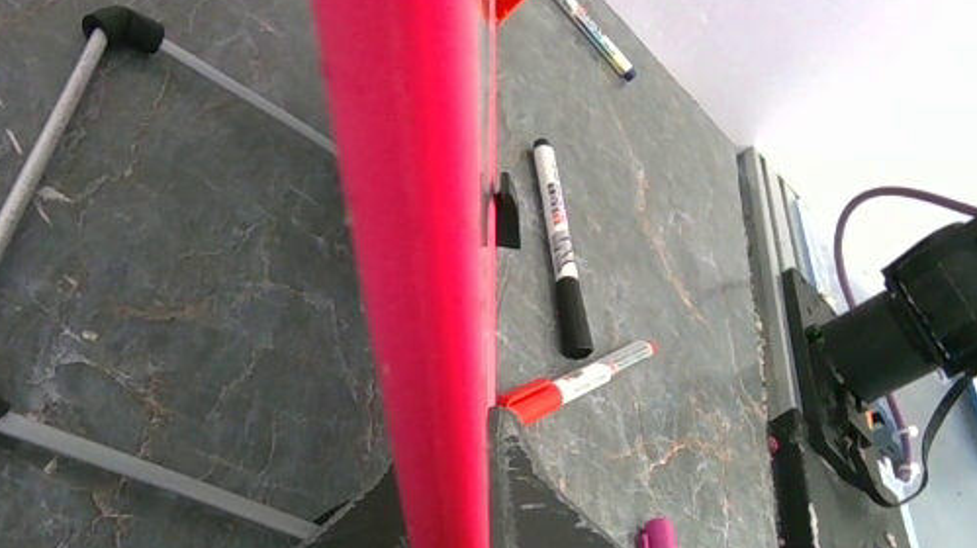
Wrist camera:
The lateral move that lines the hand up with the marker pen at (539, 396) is 1.0 inches to the right.
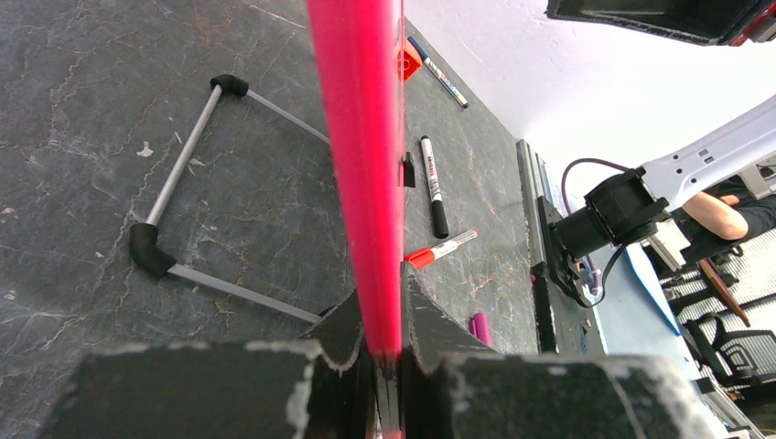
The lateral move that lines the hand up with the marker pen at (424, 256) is 1.0 inches to the right.
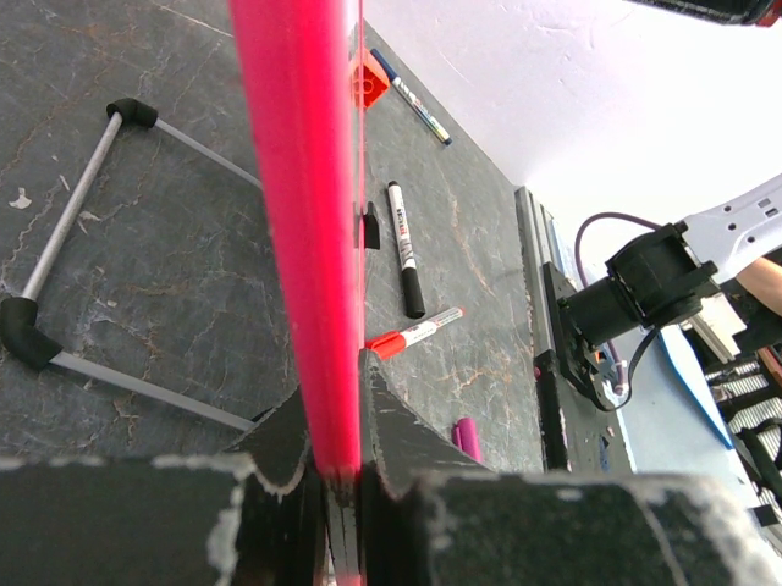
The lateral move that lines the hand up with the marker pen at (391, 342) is 1.0 inches to the right.
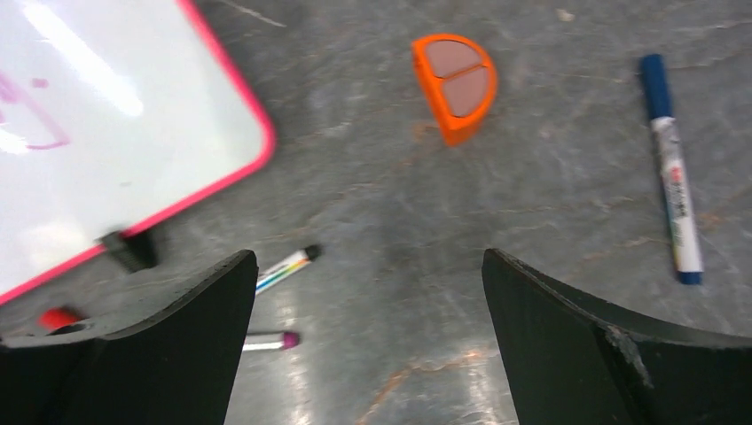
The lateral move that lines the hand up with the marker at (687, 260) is 7.2 inches to the right.
